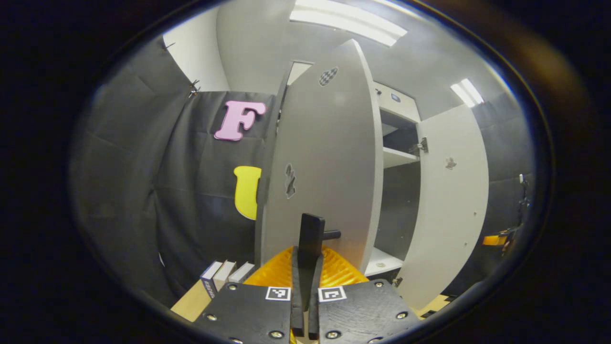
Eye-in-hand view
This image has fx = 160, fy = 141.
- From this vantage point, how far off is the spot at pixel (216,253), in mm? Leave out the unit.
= 402
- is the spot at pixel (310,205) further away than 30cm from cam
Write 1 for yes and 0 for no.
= 0
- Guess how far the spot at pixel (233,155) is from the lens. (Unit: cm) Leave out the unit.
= 44.4
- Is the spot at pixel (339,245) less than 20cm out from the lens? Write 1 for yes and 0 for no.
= 1
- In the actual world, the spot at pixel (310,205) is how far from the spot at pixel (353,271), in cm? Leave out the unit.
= 8.0
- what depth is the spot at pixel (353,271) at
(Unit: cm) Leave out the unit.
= 7.7
